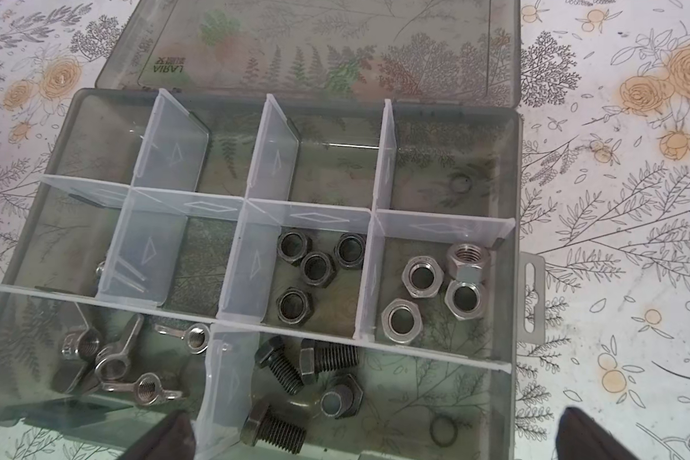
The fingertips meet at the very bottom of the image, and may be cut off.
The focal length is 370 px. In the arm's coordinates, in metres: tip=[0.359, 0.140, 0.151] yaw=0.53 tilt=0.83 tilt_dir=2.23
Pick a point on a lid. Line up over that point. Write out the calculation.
Lid: at (339, 1)
Going straight down, the gripper lands at: (408, 398)
Gap right in the image ≈ -0.052 m
Gap up in the image ≈ 0.285 m
Image right, in the arm's axes = (cos(yaw), sin(yaw)) = (cos(0.53), sin(0.53)) = (0.863, 0.506)
Image up, in the arm's axes = (-sin(yaw), cos(yaw)) = (-0.506, 0.863)
Move = gap right × image right + gap up × image up = -0.052 × (0.863, 0.506) + 0.285 × (-0.506, 0.863) = (-0.189, 0.220) m
Target = tip + move = (0.359, 0.140) + (-0.189, 0.220) = (0.170, 0.360) m
Distance to move = √((-0.189)² + 0.220²) = 0.290 m
Lined up to begin with (within 0.02 m)? 0.290 ≥ 0.02, so no
